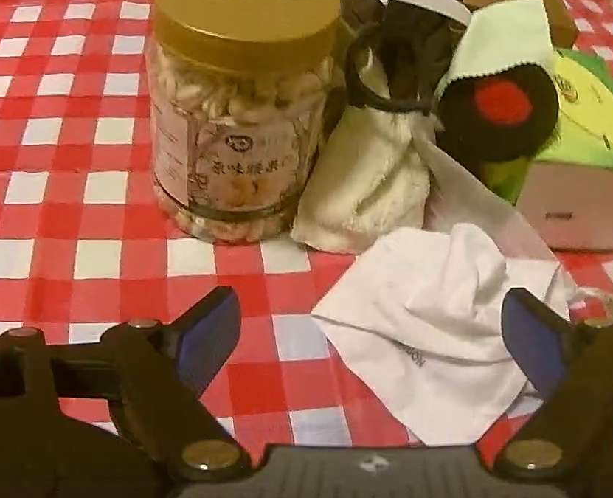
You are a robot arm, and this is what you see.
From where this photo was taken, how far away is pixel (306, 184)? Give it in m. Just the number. 0.323
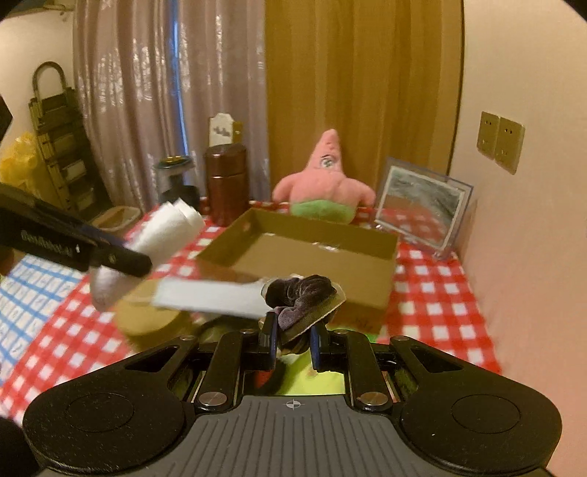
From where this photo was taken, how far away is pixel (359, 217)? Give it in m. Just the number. 0.708
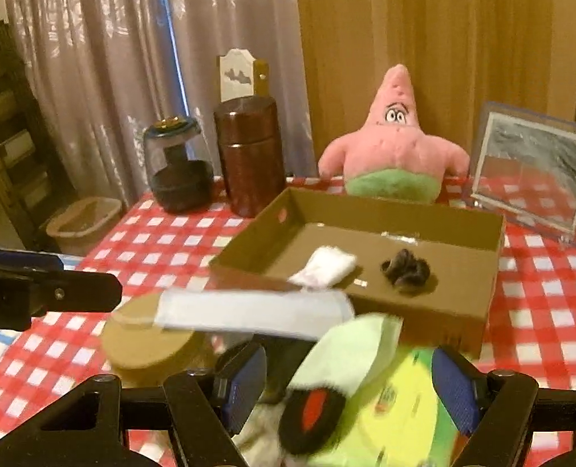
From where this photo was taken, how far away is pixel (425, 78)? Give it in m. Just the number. 0.684
